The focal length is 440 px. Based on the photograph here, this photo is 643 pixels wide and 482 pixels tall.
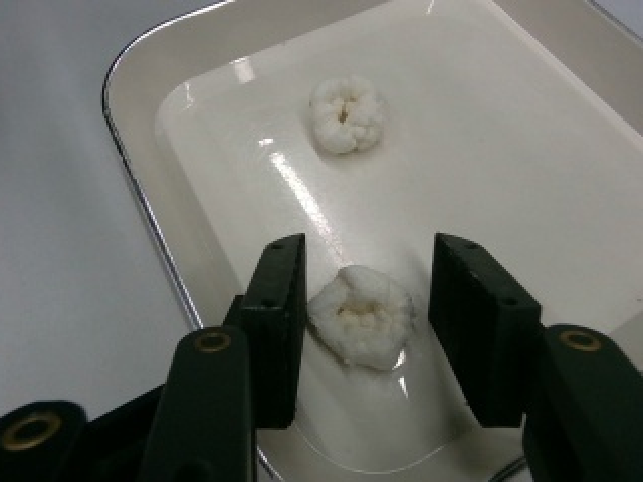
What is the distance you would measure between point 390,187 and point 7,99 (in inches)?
5.20

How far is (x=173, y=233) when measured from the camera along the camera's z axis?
119mm

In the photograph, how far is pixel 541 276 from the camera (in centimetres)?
11.3

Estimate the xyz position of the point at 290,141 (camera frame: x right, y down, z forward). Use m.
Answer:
(-0.010, -0.031, 0.135)

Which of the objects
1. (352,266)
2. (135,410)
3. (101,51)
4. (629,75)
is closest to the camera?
(135,410)

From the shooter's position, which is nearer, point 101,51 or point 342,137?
point 342,137

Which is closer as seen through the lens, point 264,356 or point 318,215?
point 264,356

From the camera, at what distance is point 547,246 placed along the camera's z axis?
117 mm

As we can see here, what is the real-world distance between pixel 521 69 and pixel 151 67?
0.399ft

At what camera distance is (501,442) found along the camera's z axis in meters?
0.09

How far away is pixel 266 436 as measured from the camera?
91mm

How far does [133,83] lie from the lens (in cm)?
13.3

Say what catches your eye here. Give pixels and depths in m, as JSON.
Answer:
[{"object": "tray floor", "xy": [366, 420], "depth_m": 0.099}]

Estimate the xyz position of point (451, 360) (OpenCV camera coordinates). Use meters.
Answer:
(0.025, 0.023, 0.083)

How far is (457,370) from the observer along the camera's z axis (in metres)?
0.08

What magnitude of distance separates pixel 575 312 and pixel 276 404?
8.2cm

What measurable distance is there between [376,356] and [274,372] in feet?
0.12

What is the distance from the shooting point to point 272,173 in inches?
5.11
